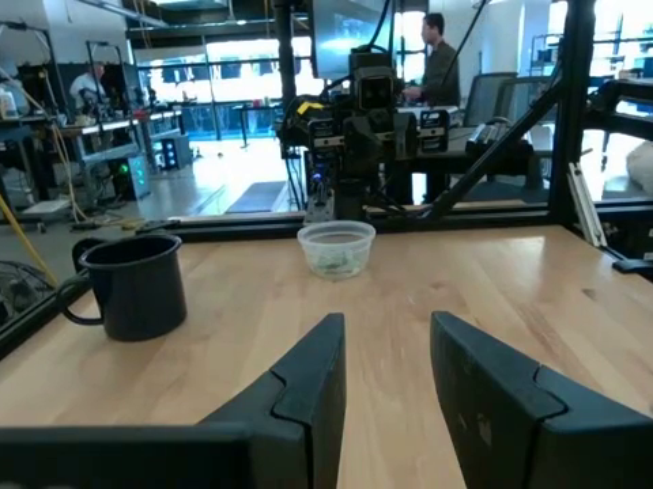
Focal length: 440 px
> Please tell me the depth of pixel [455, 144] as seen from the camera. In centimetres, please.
116.8
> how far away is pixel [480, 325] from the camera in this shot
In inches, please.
17.6
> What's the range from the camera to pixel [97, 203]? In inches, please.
164.3
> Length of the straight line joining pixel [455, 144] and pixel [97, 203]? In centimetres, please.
389.8
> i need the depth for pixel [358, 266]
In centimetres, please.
59.3
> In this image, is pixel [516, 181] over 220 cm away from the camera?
Nope.
